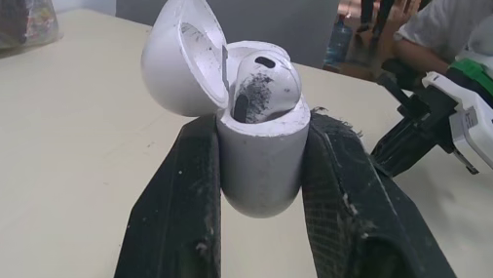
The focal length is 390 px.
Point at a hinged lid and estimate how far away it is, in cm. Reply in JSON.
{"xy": [179, 56], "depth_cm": 7.8}
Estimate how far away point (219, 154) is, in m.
0.083
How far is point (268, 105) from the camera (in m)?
0.079
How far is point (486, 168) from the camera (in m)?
0.277
